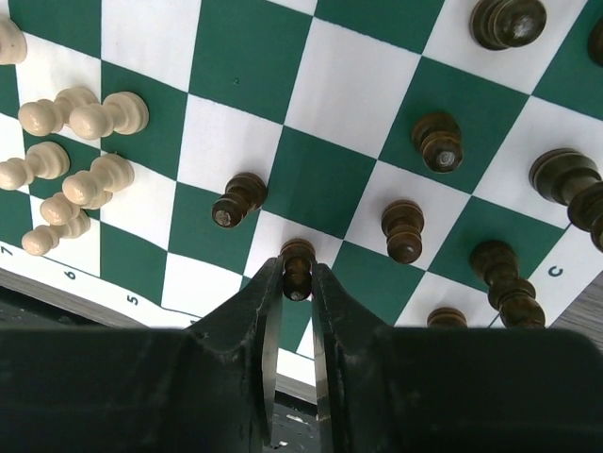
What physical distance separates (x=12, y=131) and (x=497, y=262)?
8.19 inches

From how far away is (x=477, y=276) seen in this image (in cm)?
14.2

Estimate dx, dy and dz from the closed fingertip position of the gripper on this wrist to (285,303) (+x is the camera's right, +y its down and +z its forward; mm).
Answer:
(-6, 19, 28)

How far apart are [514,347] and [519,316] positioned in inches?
3.73

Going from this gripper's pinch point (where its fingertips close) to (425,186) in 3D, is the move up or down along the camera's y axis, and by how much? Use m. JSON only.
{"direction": "up", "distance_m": 0.033}

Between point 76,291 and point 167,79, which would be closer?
point 167,79

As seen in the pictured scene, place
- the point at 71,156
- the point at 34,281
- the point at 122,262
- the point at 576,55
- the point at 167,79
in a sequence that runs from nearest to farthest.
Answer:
the point at 576,55
the point at 167,79
the point at 71,156
the point at 122,262
the point at 34,281

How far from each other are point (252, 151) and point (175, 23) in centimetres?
5.1

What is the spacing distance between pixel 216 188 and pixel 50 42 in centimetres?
8.2

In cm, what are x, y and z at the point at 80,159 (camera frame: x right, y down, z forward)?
(-9.8, -2.9, 16.1)

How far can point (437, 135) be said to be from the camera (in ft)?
0.357

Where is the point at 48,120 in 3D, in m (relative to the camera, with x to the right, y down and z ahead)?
(-0.089, -0.037, 0.128)

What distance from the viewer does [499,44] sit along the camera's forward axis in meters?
0.097

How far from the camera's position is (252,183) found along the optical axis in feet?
0.470

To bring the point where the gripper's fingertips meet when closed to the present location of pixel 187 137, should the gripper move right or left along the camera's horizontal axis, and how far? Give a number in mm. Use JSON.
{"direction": "left", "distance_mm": 43}

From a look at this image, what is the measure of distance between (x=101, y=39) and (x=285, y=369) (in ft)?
0.565

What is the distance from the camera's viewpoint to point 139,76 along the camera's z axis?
13.8cm

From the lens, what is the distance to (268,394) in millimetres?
95

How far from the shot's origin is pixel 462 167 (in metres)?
0.131

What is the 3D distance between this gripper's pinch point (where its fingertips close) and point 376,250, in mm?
35

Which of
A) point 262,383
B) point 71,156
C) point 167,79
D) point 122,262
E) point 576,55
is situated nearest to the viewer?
point 262,383

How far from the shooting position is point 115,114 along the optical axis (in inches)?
5.18

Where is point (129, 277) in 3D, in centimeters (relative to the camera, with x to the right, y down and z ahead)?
(-8.9, 2.7, 18.9)

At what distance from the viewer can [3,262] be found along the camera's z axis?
203mm

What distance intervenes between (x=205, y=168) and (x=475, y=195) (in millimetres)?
105

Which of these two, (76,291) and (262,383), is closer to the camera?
(262,383)
